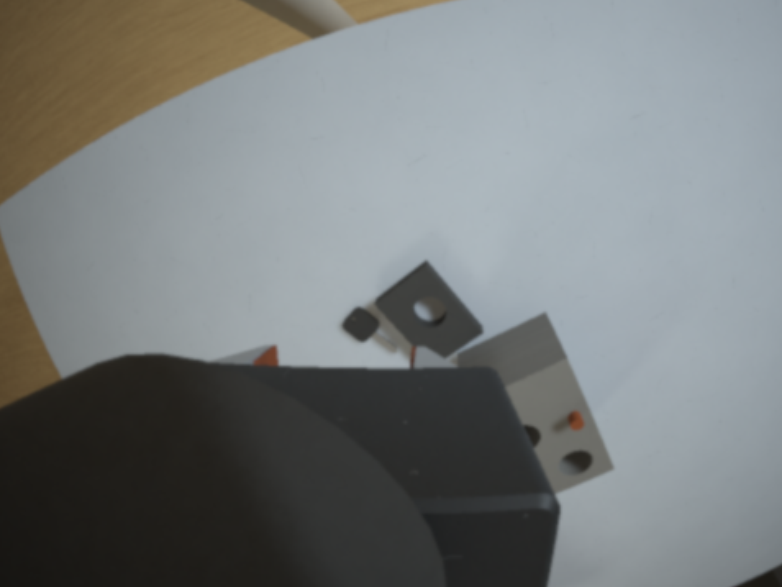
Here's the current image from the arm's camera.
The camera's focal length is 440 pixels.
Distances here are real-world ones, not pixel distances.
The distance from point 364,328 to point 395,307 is 0.038m.
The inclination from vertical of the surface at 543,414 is 90°.
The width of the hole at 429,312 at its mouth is 0.026m.
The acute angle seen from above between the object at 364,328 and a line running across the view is 40°.
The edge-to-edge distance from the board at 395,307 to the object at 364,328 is 0.012m.
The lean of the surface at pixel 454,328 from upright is 90°.
